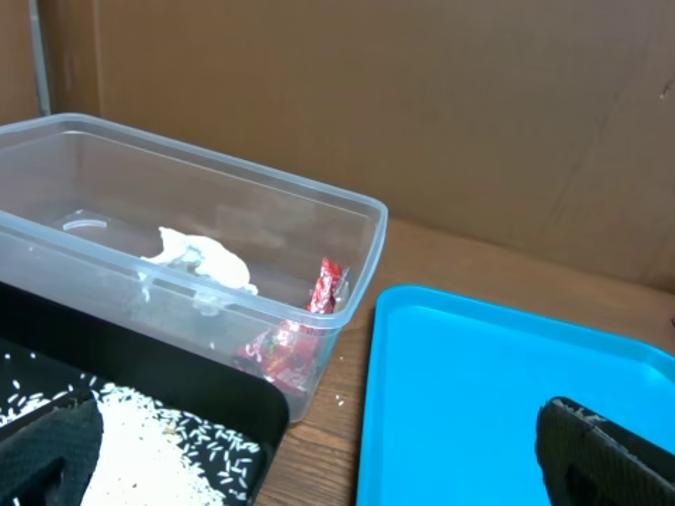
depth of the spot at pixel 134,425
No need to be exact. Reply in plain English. 26 centimetres, roughly.
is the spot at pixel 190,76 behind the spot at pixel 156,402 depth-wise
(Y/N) Y
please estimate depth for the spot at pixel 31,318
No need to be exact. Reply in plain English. The depth is 28 centimetres.
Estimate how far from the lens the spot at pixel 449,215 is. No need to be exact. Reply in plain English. Looks like 61 centimetres.
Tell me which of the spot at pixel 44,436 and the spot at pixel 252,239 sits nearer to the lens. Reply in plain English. The spot at pixel 44,436 is nearer the lens.
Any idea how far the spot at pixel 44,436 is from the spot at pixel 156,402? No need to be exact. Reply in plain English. Roughly 23 centimetres.
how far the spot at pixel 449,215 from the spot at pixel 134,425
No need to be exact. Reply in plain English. 46 centimetres or so.
